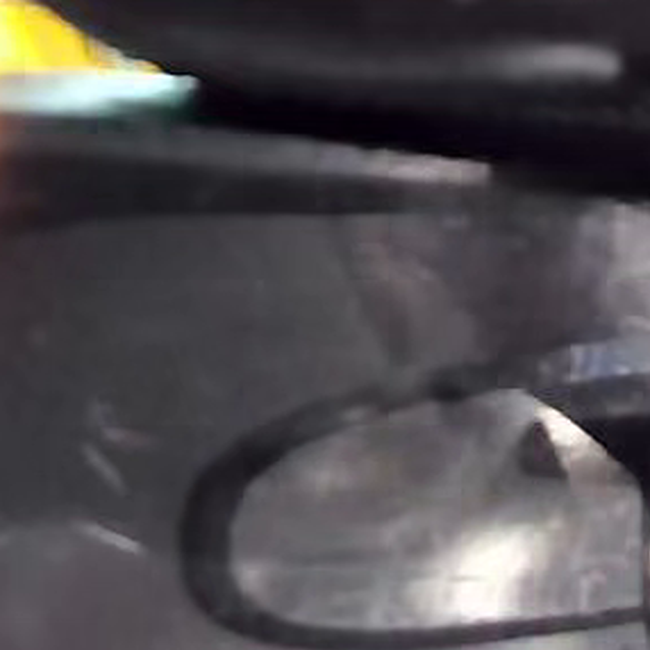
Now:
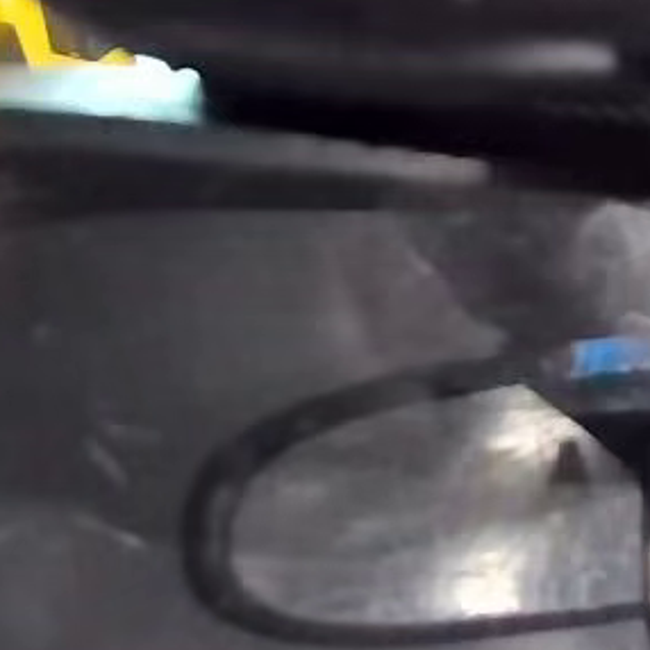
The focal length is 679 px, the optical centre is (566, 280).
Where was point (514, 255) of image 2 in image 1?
moved
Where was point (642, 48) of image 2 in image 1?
on the gripper
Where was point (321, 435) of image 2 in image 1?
moved
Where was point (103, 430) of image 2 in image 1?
moved
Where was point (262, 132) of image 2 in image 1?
on the gripper
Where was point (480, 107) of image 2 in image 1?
on the gripper
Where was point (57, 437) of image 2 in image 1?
moved
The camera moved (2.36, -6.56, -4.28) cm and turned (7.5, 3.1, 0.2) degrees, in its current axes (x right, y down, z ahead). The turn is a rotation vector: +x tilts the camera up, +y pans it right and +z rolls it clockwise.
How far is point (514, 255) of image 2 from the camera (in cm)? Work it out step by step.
In image 1: it moved, so can't triangulate
Depth: about 9.2 cm
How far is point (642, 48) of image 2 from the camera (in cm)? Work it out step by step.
In image 1: it moves with the camera, so can't triangulate
Depth: about 5.5 cm
